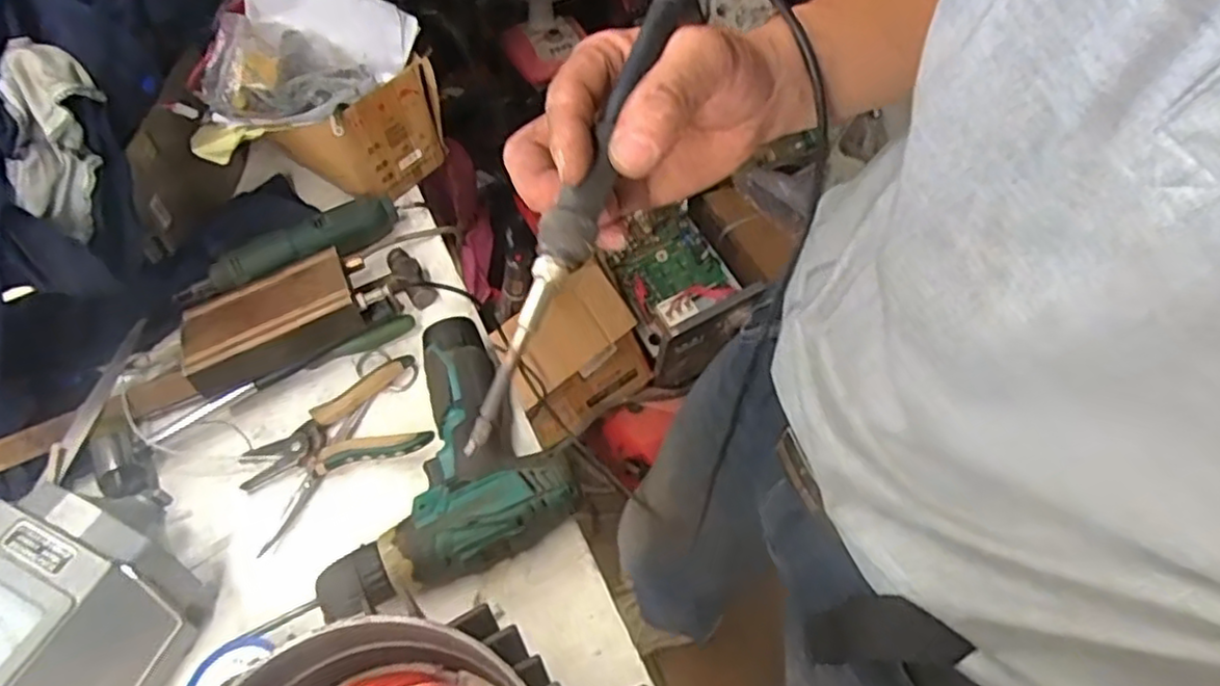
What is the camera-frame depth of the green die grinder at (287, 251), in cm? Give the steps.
Edges: (183, 295), (396, 210)
Real size across the line of sight ≈ 22.7 cm
Size in pixels = √((396 − 183)² + (295 − 210)²) = 229 px
Focal length ≈ 710 px
Depth = focal length × real size ÷ size in pixels = 710 × 22.7 ÷ 229 = 70.4 cm
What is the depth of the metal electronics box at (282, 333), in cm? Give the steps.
Edges: (181, 367), (355, 293)
Real size across the line of sight ≈ 16.4 cm
Size in pixels = √((355 − 181)² + (367 − 293)²) = 189 px
Depth = focal length × real size ÷ size in pixels = 710 × 16.4 ÷ 189 = 61.6 cm
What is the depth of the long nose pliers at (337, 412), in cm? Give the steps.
Edges: (240, 486), (416, 370)
Real size across the line of sight ≈ 17.3 cm
Size in pixels = √((416 − 240)² + (486 − 370)²) = 211 px
Depth = focal length × real size ÷ size in pixels = 710 × 17.3 ÷ 211 = 58.2 cm
